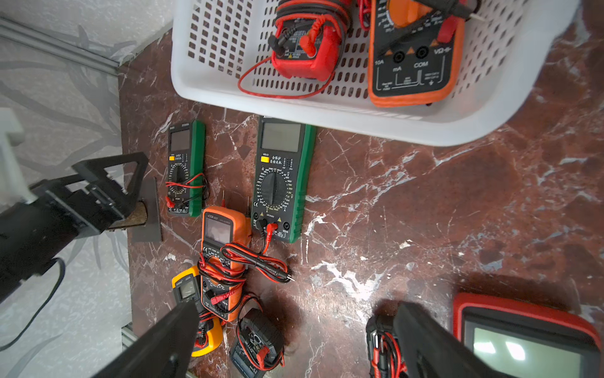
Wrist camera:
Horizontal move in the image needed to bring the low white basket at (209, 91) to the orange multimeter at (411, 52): right.
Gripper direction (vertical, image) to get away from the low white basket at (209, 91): down.
